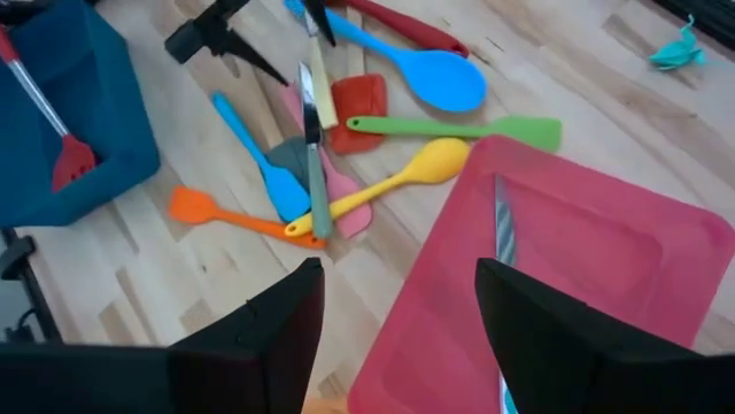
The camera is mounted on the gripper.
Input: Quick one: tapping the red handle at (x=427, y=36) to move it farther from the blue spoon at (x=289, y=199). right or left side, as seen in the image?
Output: left
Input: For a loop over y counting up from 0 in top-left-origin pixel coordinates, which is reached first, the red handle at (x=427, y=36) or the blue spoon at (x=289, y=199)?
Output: the red handle
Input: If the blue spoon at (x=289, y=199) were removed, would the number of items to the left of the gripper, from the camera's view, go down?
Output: yes
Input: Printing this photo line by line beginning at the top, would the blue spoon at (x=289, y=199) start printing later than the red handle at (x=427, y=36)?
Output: yes
